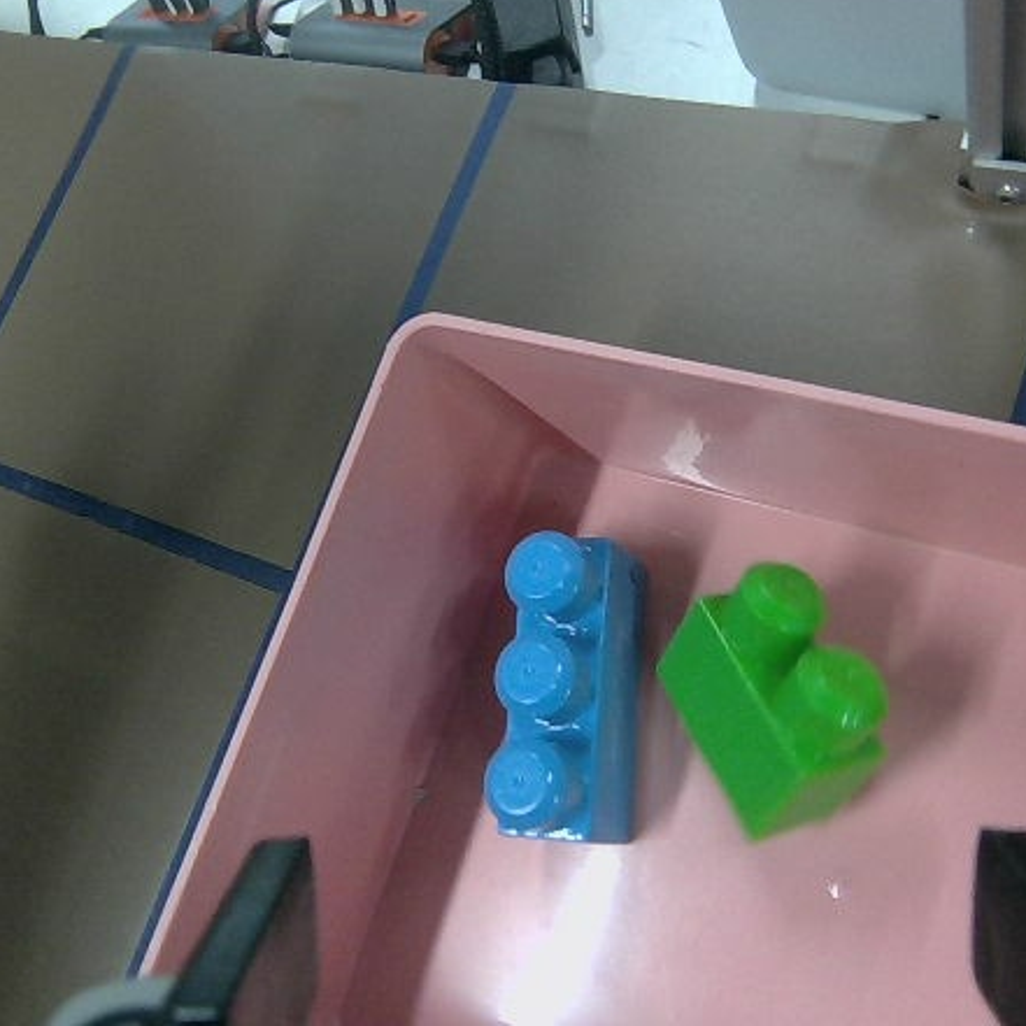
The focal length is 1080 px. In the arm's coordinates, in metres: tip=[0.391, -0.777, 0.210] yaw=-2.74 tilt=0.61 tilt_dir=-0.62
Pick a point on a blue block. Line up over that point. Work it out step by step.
Blue block: pixel (561, 775)
Where the gripper would land: (828, 888)
Offset right in the image ≈ -0.065 m
Offset up in the image ≈ 0.031 m
Image right, in the arm's axes = (cos(yaw), sin(yaw)) = (cos(-2.74), sin(-2.74)) = (-0.920, -0.391)
Image up, in the arm's axes = (-sin(yaw), cos(yaw)) = (0.391, -0.920)
Move = offset right * image right + offset up * image up = -0.065 * (-0.920, -0.391) + 0.031 * (0.391, -0.920) = (0.072, -0.003) m
New position = tip + move = (0.391, -0.777) + (0.072, -0.003) = (0.463, -0.780) m
Distance to move = sqrt(0.072^2 + (-0.003)^2) = 0.072 m
Lined up before the move (within 0.02 m)? 0.072 >= 0.02, so no
